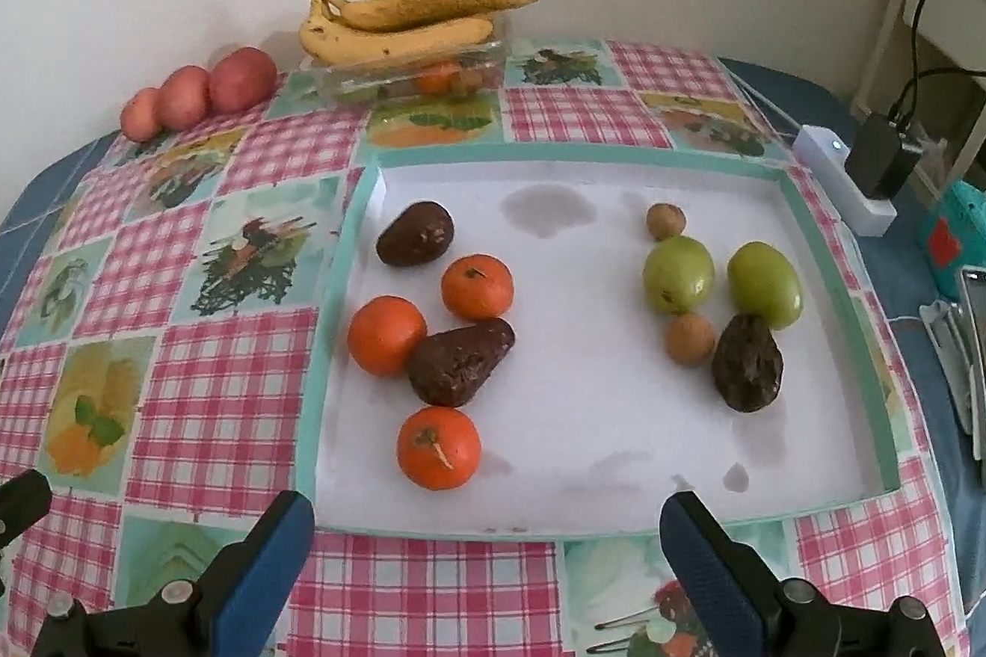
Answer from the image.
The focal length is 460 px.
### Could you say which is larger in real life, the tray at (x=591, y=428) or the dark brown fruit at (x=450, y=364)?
The tray.

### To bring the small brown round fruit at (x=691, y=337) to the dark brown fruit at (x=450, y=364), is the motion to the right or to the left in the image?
Left.

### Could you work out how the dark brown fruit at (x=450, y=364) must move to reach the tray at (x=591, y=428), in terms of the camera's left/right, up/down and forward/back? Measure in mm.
66 mm to the right, 30 mm down, 13 mm forward.

